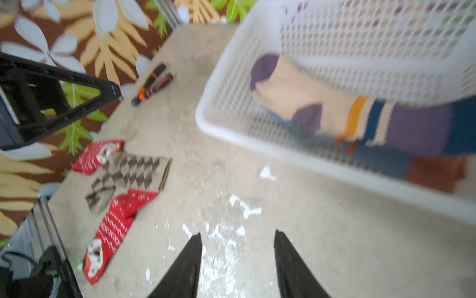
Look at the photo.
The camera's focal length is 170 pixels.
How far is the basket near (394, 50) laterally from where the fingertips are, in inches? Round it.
10 in to the right
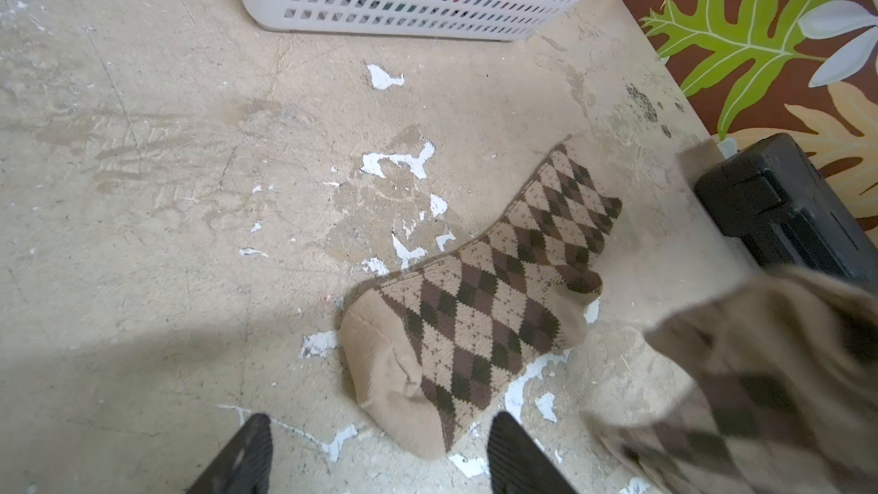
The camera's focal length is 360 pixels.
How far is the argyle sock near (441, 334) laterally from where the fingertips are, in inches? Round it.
1 in to the right
